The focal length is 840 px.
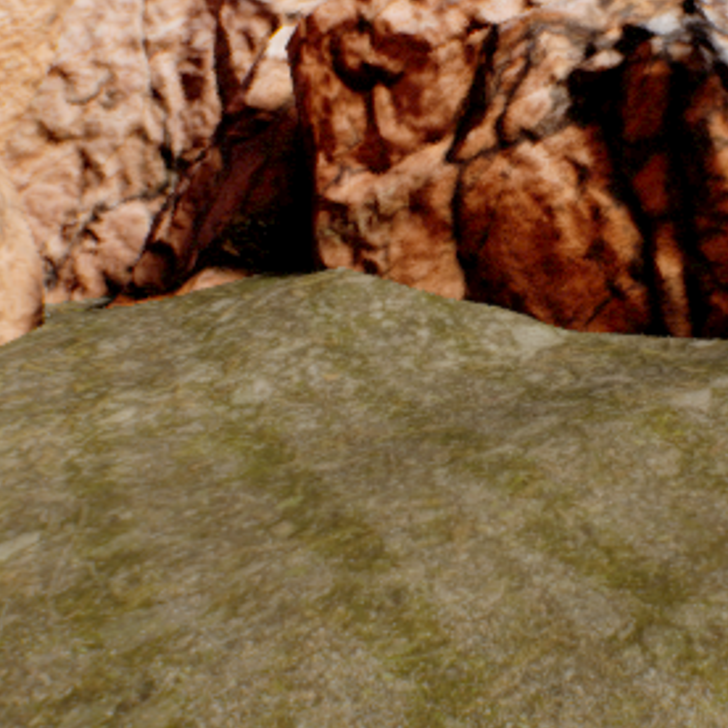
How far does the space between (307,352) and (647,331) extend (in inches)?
376

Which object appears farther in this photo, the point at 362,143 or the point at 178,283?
the point at 178,283

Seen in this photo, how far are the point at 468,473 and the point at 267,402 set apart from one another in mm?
7897

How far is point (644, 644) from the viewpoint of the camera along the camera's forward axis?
10149mm

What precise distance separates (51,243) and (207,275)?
2767 cm

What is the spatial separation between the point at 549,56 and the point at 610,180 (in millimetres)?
4576

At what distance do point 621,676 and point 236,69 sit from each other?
164 ft

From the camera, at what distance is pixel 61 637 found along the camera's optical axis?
12.9 metres

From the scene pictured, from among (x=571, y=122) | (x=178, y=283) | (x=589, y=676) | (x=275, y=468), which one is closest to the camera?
(x=589, y=676)

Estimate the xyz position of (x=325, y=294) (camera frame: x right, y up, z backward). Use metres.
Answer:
(-0.97, 2.25, -26.99)

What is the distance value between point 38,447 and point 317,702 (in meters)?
12.5

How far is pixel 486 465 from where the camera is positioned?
15483 millimetres

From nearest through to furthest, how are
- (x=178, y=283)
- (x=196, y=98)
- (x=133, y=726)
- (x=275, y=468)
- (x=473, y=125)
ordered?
(x=133, y=726), (x=275, y=468), (x=473, y=125), (x=178, y=283), (x=196, y=98)

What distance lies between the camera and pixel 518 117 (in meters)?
24.9

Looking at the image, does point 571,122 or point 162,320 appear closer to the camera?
point 571,122

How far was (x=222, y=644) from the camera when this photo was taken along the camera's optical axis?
11.7 meters

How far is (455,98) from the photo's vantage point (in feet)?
90.5

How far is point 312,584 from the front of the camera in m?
12.7

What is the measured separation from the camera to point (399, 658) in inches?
425

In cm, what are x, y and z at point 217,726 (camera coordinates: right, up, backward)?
(-147, -394, -1021)

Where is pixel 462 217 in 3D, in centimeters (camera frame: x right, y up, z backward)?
(315, 458, -2583)

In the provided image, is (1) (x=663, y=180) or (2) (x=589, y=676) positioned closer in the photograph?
(2) (x=589, y=676)

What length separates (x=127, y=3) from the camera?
62051 millimetres
